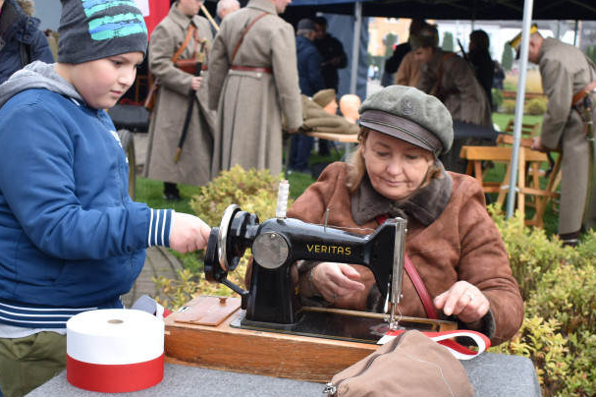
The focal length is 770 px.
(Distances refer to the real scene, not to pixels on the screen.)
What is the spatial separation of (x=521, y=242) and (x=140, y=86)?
8931mm

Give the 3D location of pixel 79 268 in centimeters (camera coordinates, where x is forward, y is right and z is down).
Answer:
(187, -53, 17)

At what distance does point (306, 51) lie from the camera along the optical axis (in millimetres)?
10517

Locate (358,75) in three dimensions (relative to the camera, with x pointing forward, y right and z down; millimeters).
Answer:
(13531, 1075, -2169)

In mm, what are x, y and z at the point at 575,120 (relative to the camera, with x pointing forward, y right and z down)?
(6675, 2430, -682)

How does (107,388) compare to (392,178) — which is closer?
(107,388)

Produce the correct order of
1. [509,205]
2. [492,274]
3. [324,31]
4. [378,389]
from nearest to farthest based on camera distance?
[378,389] → [492,274] → [509,205] → [324,31]

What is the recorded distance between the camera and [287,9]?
507 inches

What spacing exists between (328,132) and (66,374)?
6.13 metres

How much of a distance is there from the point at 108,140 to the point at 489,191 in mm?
6445

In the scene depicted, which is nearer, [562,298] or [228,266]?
[228,266]

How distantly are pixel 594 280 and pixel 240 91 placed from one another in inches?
153

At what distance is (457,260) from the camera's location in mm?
2222

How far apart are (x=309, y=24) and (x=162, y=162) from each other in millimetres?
4059

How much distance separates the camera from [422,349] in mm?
1532

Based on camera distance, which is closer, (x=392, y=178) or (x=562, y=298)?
(x=392, y=178)

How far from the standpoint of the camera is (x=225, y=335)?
1.75 metres

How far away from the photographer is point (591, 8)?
948 centimetres

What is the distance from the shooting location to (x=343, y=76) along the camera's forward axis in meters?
13.9

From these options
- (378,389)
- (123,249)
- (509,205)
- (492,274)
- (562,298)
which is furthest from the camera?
(509,205)

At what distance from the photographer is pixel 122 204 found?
6.53 feet

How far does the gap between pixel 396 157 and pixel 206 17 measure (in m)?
7.79

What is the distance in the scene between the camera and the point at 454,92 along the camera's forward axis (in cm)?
875
